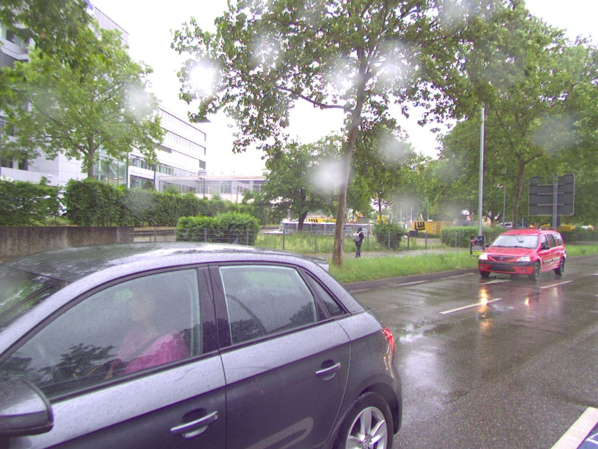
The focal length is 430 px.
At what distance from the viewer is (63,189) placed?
648 inches

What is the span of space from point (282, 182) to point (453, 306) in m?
25.0

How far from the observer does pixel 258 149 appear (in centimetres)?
1496

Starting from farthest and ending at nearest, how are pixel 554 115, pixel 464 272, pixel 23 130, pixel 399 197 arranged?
1. pixel 399 197
2. pixel 23 130
3. pixel 554 115
4. pixel 464 272

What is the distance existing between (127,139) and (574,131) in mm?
25196

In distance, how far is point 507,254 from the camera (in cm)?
1431

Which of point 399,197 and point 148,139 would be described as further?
point 399,197

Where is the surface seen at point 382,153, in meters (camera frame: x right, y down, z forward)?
(3.02, -2.51, 16.04)

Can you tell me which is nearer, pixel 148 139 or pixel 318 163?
pixel 148 139

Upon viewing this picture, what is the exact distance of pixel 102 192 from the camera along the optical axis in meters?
17.6

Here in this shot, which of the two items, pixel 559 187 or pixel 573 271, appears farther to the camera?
pixel 559 187

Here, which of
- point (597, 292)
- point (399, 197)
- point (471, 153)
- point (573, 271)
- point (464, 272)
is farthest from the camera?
point (399, 197)

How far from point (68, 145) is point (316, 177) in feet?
62.8

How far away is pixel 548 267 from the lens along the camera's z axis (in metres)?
14.8

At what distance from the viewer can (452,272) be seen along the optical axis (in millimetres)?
15231

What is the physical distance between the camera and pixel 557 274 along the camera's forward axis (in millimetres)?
15565

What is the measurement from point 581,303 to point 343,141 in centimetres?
994

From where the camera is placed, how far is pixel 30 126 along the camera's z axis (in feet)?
90.6

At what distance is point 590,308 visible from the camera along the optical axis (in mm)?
8854

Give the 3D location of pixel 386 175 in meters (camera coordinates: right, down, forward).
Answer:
(3.26, -1.79, 16.45)

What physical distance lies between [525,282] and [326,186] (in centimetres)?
2121

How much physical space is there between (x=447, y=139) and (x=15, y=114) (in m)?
22.4

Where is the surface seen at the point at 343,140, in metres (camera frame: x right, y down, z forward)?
(1.73, -3.24, 17.23)
